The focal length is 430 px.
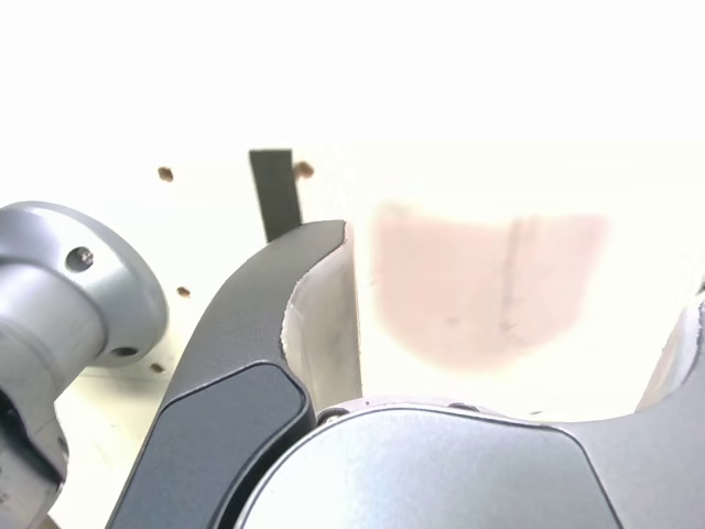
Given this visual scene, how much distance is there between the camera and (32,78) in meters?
0.177

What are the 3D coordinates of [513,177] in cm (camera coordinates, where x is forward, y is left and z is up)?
(16.9, -6.5, 3.4)

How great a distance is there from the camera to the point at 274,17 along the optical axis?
152mm

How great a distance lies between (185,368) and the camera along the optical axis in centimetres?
7.5

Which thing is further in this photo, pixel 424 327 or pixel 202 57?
pixel 424 327

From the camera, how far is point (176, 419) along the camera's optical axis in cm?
6.7

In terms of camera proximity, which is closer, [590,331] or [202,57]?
[202,57]

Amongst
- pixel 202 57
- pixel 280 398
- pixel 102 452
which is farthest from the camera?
pixel 102 452

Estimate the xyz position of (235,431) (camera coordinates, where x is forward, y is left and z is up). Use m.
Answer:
(0.064, 0.017, -0.025)

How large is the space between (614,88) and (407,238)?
9.3 cm

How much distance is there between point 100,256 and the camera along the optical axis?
0.207 m

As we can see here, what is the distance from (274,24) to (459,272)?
0.126 m

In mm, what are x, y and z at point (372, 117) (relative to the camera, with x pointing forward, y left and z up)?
(165, -9, 57)

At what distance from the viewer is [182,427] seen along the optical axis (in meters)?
0.066

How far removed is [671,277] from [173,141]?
221 millimetres

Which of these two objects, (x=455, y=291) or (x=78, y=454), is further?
(x=78, y=454)

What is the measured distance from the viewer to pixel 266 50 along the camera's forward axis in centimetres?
15.8

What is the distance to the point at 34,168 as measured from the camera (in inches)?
7.89

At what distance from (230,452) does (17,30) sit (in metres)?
0.196

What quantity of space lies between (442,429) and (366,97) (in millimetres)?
135

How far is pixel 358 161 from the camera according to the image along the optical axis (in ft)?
0.576

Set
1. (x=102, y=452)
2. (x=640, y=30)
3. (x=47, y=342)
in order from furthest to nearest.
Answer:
(x=102, y=452), (x=47, y=342), (x=640, y=30)

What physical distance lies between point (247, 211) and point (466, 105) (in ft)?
0.339
